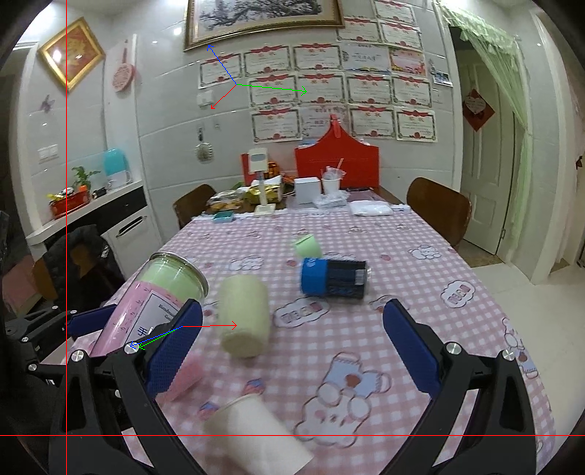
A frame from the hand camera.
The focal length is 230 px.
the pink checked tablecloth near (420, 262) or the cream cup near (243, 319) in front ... The cream cup.
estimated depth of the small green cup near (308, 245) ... 0.468 meters.
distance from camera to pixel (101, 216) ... 0.954 meters.
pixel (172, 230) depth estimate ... 1.497 meters.
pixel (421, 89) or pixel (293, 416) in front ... Pixel (293, 416).
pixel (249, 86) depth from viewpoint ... 1.058 meters.
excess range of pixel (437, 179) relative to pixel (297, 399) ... 0.980 meters.
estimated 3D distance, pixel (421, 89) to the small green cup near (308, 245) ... 1.268 meters.
